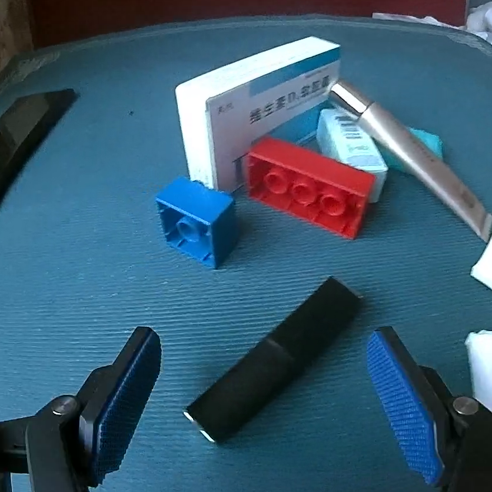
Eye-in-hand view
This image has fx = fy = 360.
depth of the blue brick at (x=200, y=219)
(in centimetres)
15.1
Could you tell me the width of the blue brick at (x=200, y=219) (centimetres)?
4.3
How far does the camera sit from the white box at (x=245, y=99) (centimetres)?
16.7
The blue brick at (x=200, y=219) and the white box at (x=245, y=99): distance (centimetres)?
6.5
